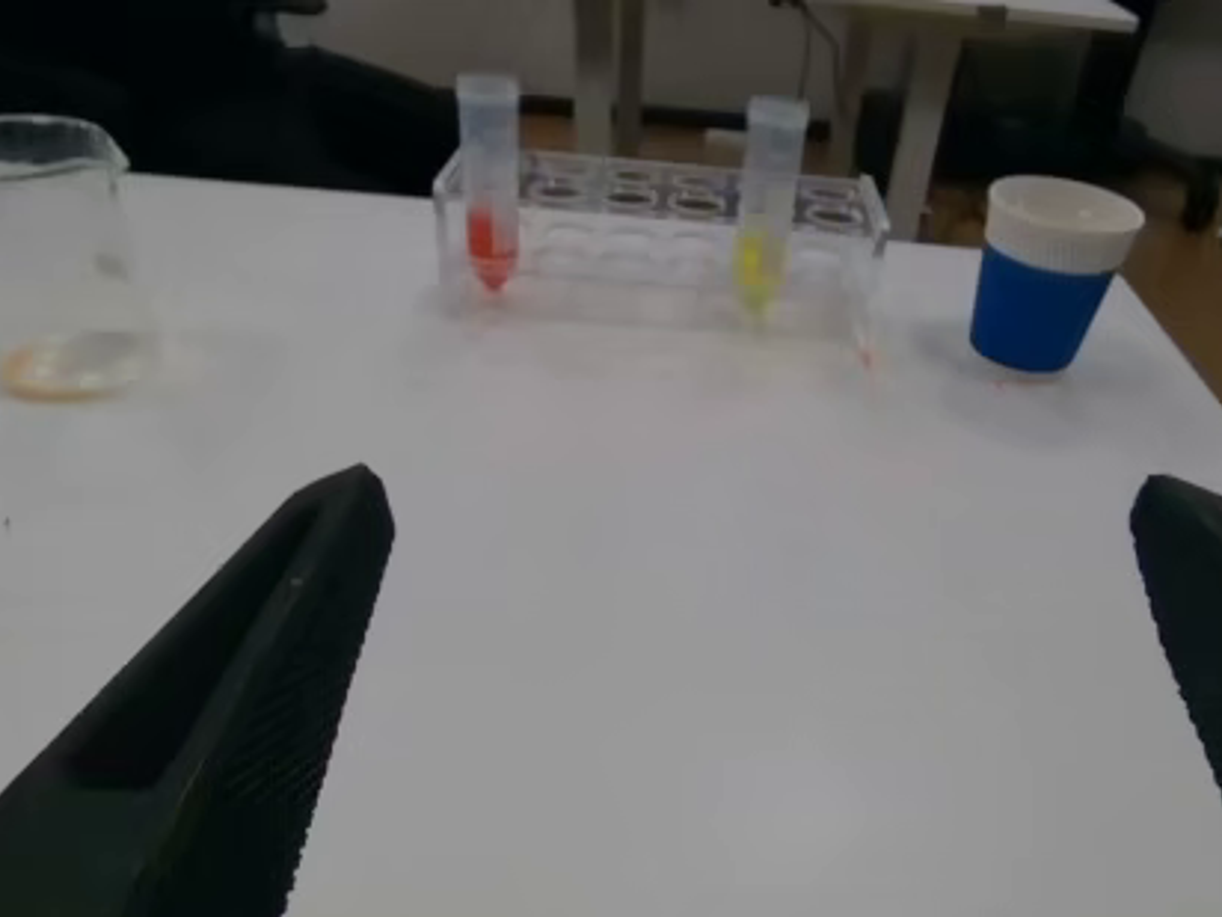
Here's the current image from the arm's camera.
What's the minimum gripper opening that fits around the cup at (1063,224)? Give it in cm. Leave out the unit.
=> 6.4
Roughly how long would you say the cup at (1063,224) is? Give it in cm. Leave out the unit.
=> 9.9
What distance separates the cup at (1063,224) from the camera? Give it in cm. Leave out the unit.
=> 47.0
